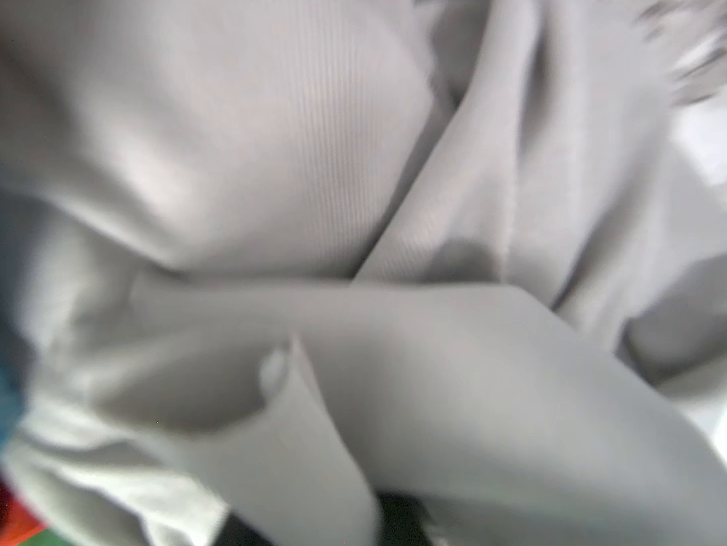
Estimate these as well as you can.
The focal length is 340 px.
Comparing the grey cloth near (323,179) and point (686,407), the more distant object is point (686,407).
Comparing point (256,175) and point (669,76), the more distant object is point (669,76).
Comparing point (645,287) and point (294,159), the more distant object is point (645,287).
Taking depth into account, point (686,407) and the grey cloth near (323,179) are 0.107 m apart.
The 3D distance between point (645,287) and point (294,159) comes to 0.092 m.
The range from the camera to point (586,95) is 0.077 m.
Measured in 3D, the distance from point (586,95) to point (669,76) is 0.052 m.
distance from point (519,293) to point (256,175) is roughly 0.059 m
